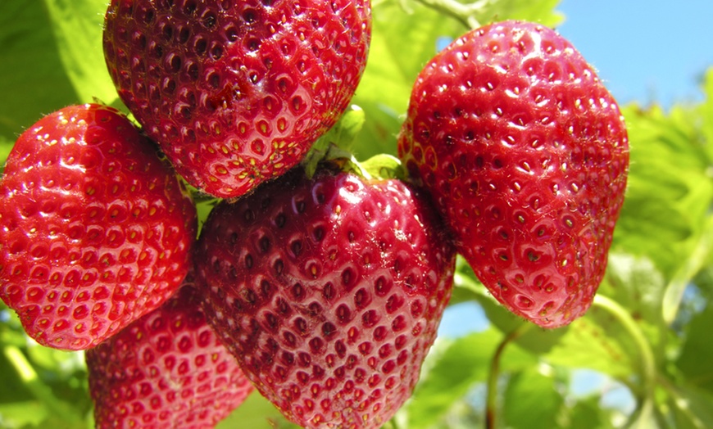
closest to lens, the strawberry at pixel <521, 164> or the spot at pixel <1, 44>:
The strawberry at pixel <521, 164>
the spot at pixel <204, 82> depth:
120 millimetres
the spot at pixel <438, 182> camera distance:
135 millimetres
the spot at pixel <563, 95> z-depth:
133 millimetres
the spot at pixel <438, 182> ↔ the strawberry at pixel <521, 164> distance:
12 millimetres
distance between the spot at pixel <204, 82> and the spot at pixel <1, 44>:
66 millimetres
